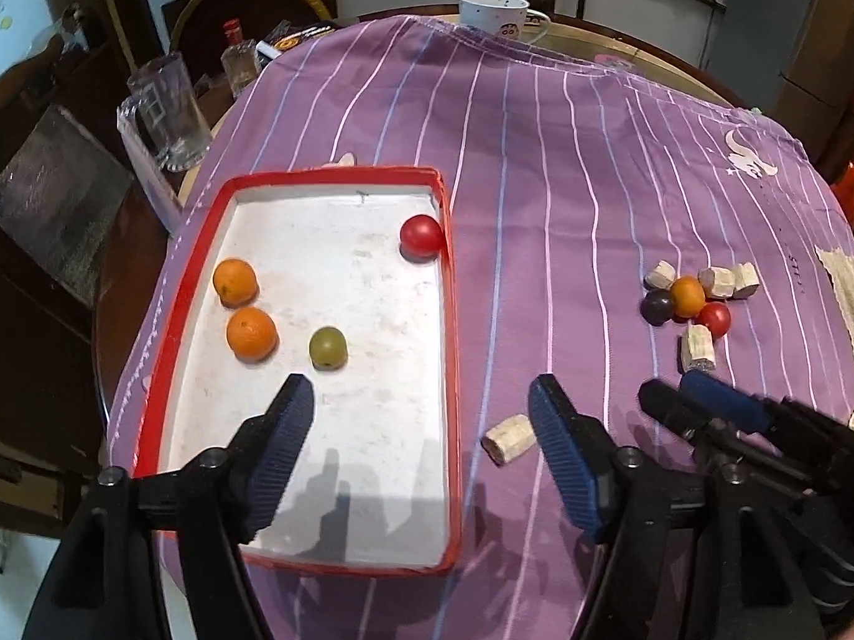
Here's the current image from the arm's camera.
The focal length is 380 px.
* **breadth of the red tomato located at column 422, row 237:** 3.2 centimetres
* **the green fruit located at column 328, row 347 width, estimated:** 2.5 centimetres
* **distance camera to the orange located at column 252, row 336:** 23.1 centimetres
